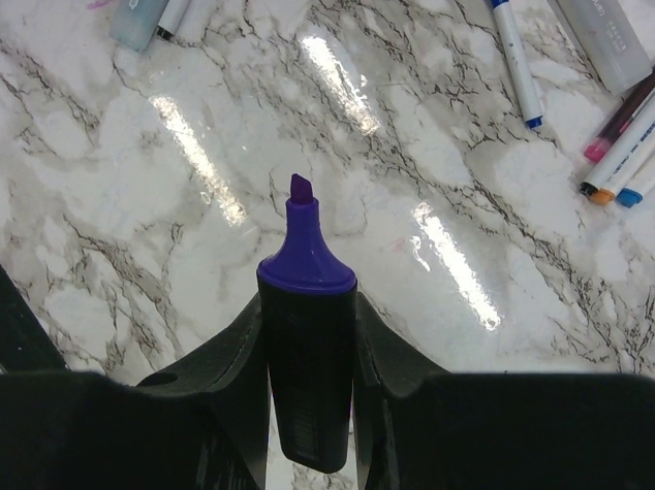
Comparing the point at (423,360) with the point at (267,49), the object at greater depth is the point at (267,49).
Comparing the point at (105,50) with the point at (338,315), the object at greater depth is the point at (105,50).
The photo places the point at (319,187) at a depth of 25.5 cm.
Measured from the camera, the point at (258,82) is 25.2 cm away.
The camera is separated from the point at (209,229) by 26.5 cm.
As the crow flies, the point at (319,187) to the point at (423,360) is 18.3 cm.
